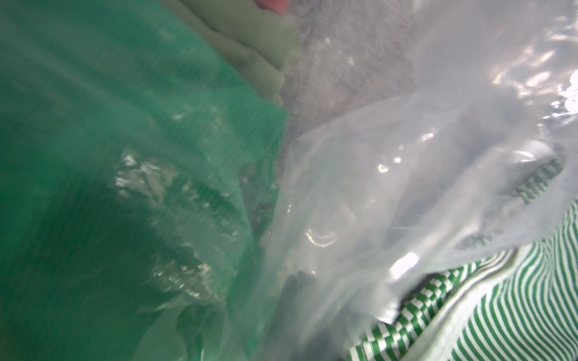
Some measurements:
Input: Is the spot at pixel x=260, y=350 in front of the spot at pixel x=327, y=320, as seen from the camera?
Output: yes
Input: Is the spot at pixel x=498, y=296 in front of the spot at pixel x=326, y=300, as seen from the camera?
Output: no
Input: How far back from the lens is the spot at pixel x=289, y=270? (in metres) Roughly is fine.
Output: 0.14 meters
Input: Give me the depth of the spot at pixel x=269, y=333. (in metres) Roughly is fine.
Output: 0.12 meters
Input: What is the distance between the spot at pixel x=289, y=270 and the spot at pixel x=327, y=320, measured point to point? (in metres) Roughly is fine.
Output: 0.05 meters
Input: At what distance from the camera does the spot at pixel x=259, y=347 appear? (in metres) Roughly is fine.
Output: 0.12 meters
